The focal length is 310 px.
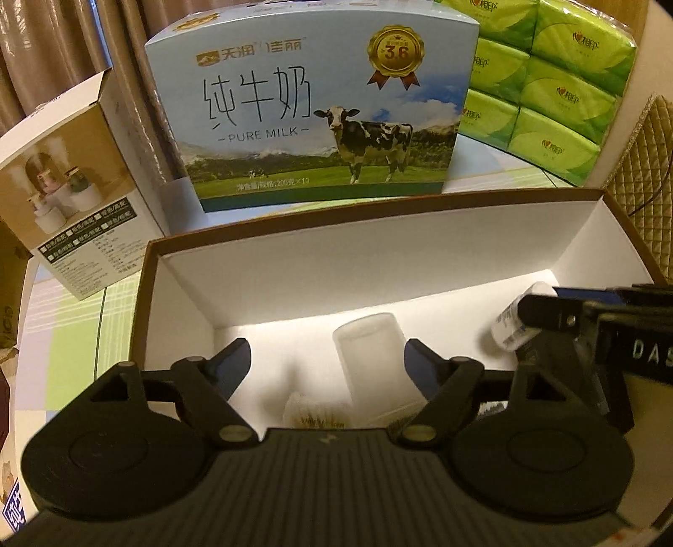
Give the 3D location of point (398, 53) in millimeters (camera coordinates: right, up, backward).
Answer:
(55, 171, -202)

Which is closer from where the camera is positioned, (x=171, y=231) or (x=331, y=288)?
(x=331, y=288)

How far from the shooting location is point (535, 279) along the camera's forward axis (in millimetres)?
265

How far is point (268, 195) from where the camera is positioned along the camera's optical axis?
31.7cm

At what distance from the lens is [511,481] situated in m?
0.040

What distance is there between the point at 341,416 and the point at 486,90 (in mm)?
417

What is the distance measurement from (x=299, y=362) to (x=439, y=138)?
0.239m

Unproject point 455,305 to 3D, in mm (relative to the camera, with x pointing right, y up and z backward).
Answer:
(109, -31, -255)

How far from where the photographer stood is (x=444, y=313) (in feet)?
0.823

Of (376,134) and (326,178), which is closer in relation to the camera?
(376,134)

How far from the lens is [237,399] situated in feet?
0.711

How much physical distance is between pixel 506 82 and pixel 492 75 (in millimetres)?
20

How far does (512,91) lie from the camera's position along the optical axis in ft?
1.022

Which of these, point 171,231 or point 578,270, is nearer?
point 578,270

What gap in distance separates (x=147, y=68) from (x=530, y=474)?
1184 millimetres

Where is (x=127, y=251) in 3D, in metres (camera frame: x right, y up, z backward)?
(-0.197, 0.017, -0.262)

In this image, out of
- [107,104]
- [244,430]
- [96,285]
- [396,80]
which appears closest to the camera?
[244,430]

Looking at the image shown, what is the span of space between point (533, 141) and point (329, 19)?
33.1cm

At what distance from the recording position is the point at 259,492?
4.3cm

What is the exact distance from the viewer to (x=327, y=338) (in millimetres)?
244

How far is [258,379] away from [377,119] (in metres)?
0.239

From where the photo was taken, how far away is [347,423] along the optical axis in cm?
19.0

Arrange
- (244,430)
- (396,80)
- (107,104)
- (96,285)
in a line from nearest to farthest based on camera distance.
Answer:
(244,430)
(107,104)
(396,80)
(96,285)
